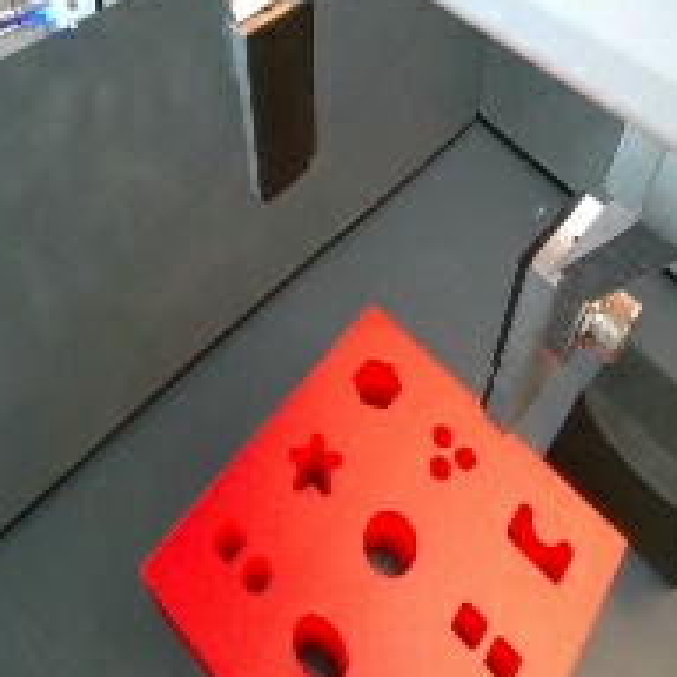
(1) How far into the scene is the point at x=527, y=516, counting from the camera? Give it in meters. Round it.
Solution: The camera is 0.37 m from the point at x=527, y=516.
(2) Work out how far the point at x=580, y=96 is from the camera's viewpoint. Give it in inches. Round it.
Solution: The point at x=580, y=96 sits about 22 in away.
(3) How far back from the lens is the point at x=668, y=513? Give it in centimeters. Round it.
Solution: That's 37 cm.
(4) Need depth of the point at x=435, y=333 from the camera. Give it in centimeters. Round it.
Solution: Depth: 50 cm.
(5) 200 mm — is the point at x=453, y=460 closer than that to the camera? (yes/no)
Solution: no
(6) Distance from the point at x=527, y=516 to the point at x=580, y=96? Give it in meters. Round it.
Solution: Estimated: 0.35 m.
